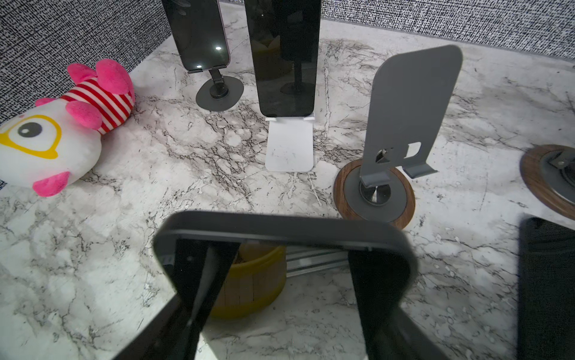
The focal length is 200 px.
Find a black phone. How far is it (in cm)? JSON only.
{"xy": [282, 21], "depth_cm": 19.6}
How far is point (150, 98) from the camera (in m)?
0.370
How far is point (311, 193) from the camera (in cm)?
25.8
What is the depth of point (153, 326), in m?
0.065
